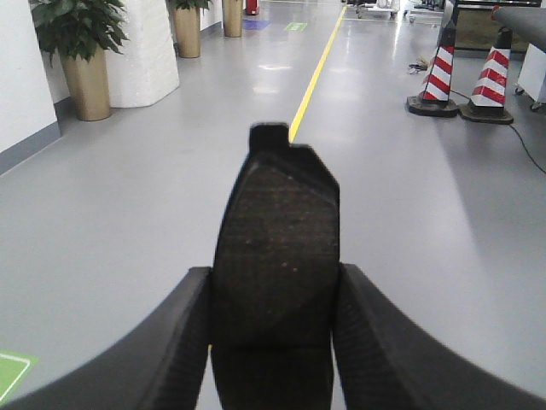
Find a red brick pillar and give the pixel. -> This photo doesn't show any red brick pillar.
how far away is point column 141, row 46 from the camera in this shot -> 10.1 feet
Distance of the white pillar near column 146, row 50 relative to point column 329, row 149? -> 5.2 feet
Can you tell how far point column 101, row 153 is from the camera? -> 8.5 feet
